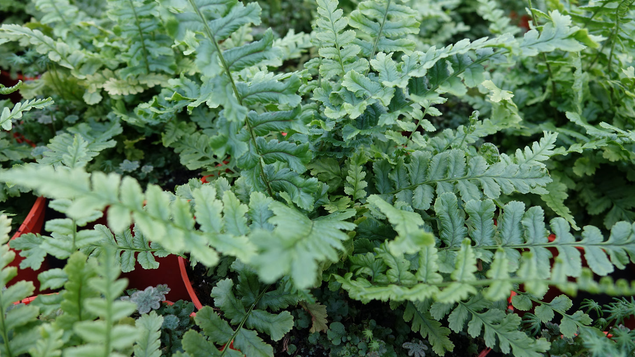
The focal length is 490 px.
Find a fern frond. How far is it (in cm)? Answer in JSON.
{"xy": [461, 178], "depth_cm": 37.2}
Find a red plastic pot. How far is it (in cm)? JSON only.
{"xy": [24, 229], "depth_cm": 41.9}
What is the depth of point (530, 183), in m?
0.363
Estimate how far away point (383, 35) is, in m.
0.399
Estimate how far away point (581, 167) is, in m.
0.467
